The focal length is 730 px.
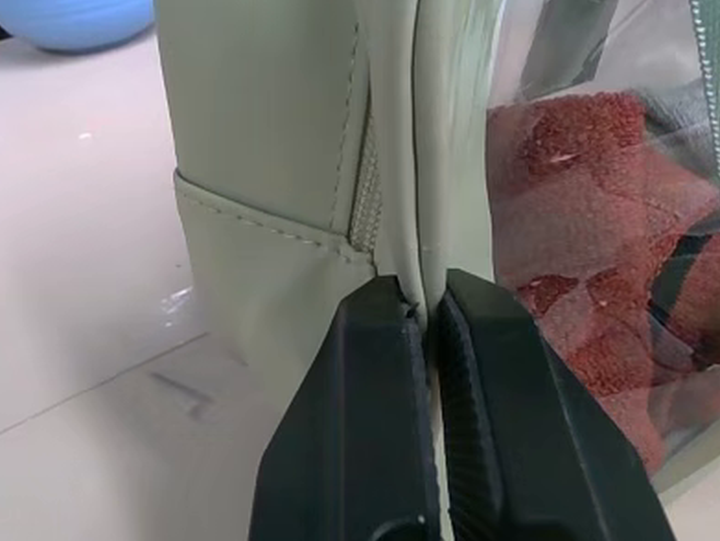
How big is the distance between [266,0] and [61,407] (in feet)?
0.509

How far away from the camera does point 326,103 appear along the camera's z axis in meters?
0.106

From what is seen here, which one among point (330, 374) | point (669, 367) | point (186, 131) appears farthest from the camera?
point (669, 367)

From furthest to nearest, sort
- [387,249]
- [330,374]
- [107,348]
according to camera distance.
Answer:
[107,348], [387,249], [330,374]

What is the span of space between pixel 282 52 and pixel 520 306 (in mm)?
54

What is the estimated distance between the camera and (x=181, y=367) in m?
0.225

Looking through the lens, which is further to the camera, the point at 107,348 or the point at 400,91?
the point at 107,348

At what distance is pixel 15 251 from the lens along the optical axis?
288 mm

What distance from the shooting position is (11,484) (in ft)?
0.640

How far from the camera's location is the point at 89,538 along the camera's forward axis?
0.179 metres

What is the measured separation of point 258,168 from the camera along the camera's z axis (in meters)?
0.123

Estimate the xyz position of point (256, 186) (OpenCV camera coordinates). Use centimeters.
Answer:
(-1.8, -1.5, 12.6)

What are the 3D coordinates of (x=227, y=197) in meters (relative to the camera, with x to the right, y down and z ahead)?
(-0.024, -0.013, 0.133)

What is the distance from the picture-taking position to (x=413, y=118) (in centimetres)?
8.5

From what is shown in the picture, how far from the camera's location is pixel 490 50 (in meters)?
0.103

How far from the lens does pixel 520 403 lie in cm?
6.9

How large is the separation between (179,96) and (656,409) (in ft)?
0.440

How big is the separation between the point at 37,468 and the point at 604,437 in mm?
176

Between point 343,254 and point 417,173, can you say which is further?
point 343,254

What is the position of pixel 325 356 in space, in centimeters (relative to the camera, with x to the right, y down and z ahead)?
(-0.4, 0.9, 7.7)

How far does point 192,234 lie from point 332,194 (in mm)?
44

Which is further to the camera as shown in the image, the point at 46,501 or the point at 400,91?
the point at 46,501

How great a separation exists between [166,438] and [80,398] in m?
0.036
